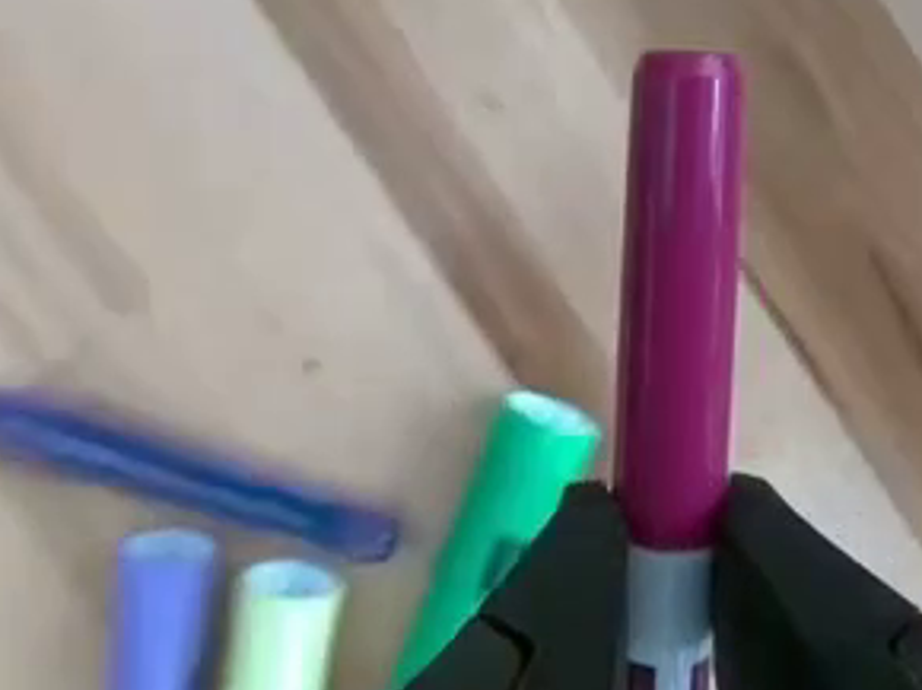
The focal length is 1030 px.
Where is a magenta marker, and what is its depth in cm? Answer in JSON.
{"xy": [678, 278], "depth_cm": 9.3}
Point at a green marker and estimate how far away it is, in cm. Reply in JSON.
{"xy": [538, 440], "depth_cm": 17.5}
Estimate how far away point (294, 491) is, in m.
0.191
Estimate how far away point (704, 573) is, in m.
0.096
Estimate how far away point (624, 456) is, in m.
0.097
